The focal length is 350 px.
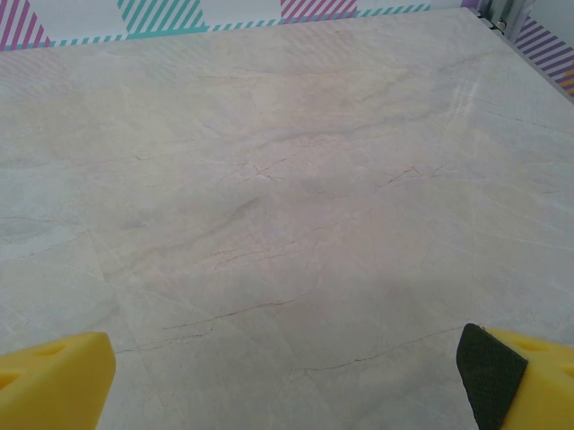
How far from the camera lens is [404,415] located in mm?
139

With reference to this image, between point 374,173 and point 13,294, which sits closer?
point 13,294

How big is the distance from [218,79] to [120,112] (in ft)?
0.28

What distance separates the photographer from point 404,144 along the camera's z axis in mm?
241

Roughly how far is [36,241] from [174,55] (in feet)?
0.72

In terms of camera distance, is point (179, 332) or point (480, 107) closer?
point (179, 332)

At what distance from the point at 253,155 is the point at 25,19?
328 mm

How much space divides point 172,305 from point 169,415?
0.162 ft

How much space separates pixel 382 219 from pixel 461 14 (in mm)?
300

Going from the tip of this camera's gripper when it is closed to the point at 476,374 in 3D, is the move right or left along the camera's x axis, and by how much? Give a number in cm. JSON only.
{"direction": "right", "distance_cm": 4.6}

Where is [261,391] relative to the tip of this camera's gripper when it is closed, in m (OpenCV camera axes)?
(-0.010, 0.038, 0.054)

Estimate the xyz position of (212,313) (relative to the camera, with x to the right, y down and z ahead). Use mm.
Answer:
(-34, 47, 170)

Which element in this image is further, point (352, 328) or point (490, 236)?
point (490, 236)

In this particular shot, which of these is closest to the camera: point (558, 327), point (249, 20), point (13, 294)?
point (558, 327)

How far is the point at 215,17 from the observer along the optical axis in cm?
38.7

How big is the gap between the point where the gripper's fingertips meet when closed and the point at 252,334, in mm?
74

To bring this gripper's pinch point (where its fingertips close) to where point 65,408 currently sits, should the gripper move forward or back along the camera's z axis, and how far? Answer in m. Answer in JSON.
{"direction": "back", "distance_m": 0.019}

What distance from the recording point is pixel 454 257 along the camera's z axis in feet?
0.60

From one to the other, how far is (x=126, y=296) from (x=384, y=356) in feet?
0.42

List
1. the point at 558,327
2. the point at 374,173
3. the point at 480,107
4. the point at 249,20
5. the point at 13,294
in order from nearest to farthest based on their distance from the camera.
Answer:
the point at 558,327, the point at 13,294, the point at 374,173, the point at 480,107, the point at 249,20

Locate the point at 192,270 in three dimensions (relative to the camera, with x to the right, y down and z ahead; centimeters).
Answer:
(-4.8, 2.8, 18.6)

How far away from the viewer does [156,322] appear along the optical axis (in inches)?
6.62

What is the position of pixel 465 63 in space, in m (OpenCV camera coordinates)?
(0.160, -0.134, 0.305)

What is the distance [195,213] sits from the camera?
210 mm

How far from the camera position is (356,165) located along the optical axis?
230mm

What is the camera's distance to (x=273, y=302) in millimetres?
172

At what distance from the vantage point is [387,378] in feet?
0.48
